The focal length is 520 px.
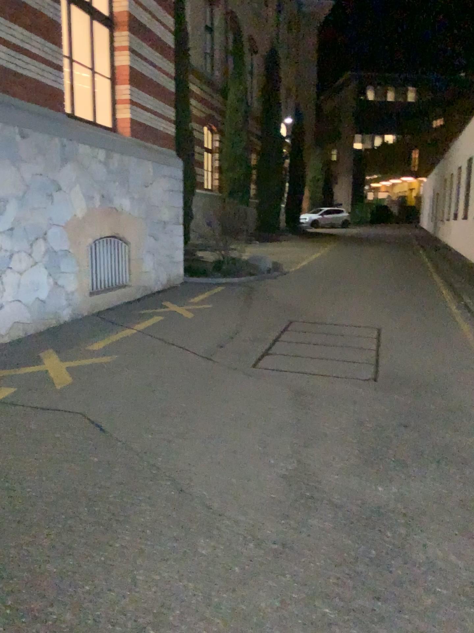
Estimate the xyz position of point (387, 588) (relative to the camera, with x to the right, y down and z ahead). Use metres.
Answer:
(0.62, 1.15, 2.16)

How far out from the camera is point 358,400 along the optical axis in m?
4.22

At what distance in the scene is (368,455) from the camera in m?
3.31

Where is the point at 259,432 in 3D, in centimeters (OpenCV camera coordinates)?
(16, 85, 360)

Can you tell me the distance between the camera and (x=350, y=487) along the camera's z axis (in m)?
2.93

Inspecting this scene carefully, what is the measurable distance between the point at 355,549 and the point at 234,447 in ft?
3.75

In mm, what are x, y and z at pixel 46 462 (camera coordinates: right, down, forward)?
(-1125, 908, 3113)

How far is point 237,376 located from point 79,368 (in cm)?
147

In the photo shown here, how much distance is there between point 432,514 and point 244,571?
107 cm

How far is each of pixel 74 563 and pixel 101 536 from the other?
200mm

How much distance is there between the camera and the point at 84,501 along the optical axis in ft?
8.90

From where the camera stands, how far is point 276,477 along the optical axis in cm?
302

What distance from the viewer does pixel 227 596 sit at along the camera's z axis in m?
2.11

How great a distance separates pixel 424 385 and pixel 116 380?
2.67 meters

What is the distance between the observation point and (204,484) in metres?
2.92

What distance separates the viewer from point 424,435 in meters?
3.60

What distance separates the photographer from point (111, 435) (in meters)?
3.49
